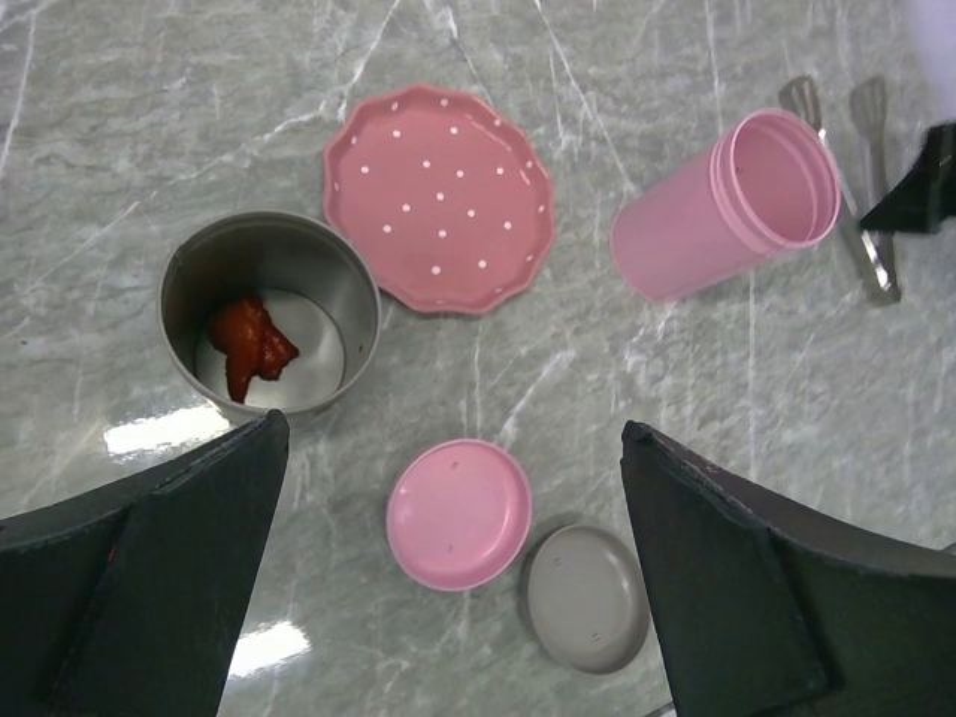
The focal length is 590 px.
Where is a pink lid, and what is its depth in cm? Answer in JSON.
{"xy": [459, 513], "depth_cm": 45.2}
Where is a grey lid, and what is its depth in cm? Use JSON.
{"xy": [586, 595], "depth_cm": 47.7}
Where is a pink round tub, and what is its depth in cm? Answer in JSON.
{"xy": [732, 206], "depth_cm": 41.8}
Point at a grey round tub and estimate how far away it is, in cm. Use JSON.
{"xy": [269, 314], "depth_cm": 42.1}
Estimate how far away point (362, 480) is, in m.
0.44
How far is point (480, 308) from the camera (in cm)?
46.7
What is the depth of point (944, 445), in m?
0.66
